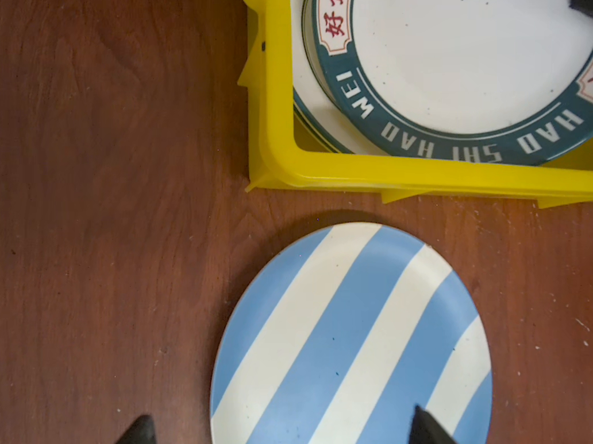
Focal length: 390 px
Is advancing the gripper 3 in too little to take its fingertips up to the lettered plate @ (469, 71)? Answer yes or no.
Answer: Yes
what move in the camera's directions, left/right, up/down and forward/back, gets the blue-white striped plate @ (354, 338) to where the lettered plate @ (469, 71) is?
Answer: Right 2.8 in, up 6.5 in, back 0.7 in
